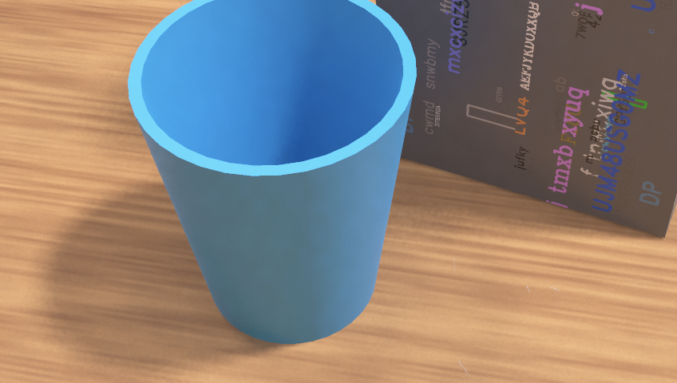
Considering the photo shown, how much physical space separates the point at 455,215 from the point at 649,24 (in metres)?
0.09

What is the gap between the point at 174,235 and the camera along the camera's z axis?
33.6 centimetres

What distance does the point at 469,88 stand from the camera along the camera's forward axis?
1.049ft

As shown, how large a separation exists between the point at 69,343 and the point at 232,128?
0.237 ft

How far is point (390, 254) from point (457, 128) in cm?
4.1

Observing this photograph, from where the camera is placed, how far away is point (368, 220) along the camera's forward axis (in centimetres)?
27.7

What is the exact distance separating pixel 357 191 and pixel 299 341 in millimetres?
63

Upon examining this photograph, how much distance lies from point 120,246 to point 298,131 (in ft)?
0.21

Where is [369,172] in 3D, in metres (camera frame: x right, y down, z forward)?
(0.007, -0.004, 0.259)

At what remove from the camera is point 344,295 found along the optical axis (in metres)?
0.30

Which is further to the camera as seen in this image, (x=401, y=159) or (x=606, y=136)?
(x=401, y=159)

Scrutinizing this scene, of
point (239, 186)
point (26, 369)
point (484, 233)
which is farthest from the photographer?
point (484, 233)

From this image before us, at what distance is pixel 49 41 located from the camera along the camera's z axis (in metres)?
0.40

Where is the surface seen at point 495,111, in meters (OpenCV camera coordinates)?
(0.043, -0.022, 0.322)

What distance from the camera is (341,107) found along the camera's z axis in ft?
1.00

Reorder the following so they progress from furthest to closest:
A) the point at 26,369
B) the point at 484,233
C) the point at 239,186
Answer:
the point at 484,233 > the point at 26,369 > the point at 239,186

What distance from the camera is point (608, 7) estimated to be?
28.1 cm

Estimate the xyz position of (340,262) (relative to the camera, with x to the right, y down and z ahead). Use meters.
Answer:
(0.000, 0.017, 0.283)

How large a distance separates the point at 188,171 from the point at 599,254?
0.429 feet

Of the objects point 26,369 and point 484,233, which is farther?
point 484,233

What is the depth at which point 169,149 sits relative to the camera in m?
0.25

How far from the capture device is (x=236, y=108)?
1.008 feet

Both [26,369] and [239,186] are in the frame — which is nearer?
[239,186]
